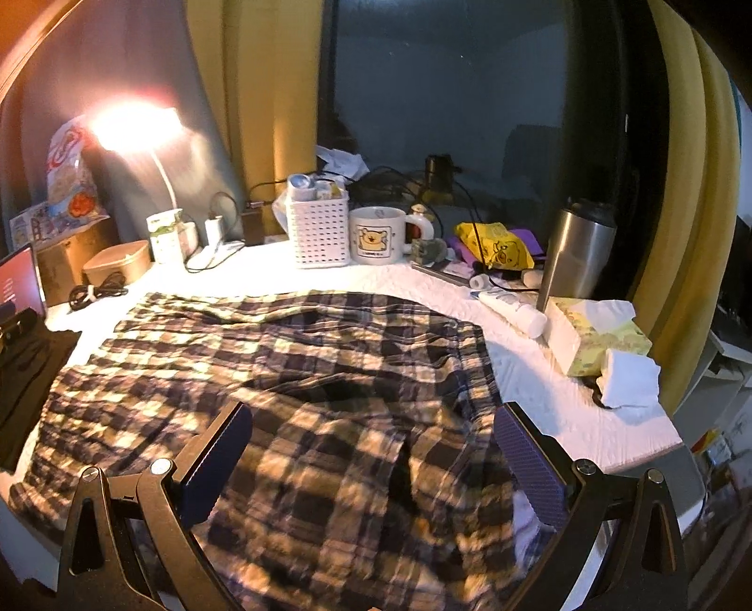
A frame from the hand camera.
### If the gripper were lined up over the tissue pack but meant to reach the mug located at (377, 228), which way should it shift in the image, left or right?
Left.

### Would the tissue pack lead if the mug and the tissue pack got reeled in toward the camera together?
Yes.

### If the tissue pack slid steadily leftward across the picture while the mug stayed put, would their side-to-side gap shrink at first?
Yes.

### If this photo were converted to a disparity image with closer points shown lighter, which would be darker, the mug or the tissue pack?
The mug.

